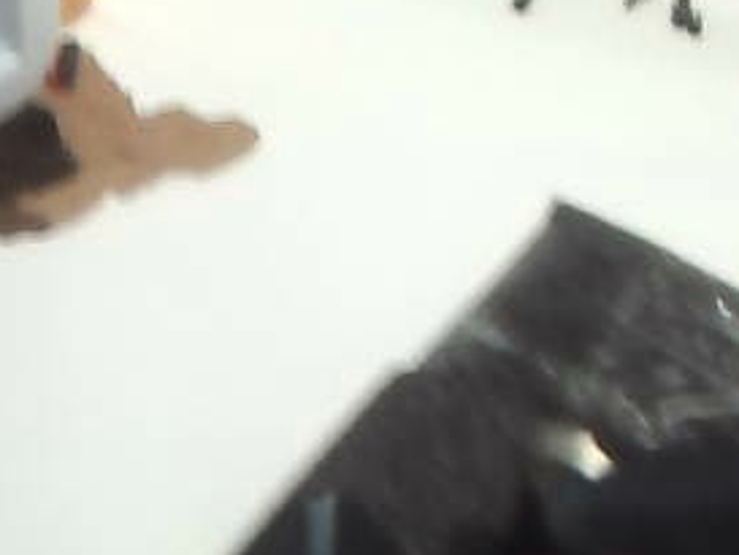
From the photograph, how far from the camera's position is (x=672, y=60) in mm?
355

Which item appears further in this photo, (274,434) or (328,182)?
(328,182)

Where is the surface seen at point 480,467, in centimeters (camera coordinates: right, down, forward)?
(2.1, 3.5, 23.1)

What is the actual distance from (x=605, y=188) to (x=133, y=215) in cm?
11.6

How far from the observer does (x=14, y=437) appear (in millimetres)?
227

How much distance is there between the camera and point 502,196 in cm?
29.8

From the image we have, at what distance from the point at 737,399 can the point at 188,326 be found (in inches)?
4.45

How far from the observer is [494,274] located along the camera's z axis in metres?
0.276

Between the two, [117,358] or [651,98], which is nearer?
[117,358]

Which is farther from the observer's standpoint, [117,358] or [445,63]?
[445,63]

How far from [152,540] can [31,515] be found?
0.87 inches

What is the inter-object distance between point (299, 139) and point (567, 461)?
112mm

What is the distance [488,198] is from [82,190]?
9.6cm

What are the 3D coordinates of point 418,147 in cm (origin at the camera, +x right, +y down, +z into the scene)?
(1.2, -3.3, 30.8)

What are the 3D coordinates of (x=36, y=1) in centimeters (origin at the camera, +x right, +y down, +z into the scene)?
(-7.6, -6.3, 27.6)

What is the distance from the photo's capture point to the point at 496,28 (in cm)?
35.5

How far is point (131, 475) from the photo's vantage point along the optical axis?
22.5 cm

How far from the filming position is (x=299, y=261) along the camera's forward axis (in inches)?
10.68

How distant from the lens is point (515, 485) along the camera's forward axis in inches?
8.93

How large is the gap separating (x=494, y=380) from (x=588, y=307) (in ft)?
0.109

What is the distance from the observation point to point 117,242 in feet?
0.881
